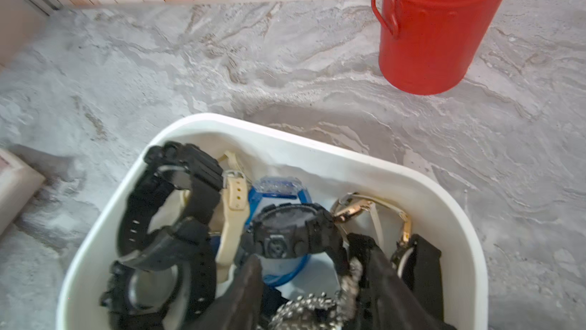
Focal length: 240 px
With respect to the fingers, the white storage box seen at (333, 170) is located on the right.
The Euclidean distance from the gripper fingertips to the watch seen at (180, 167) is 12.4 cm.
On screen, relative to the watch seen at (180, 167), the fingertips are lower.
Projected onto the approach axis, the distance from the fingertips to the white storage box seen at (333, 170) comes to 8.8 cm.
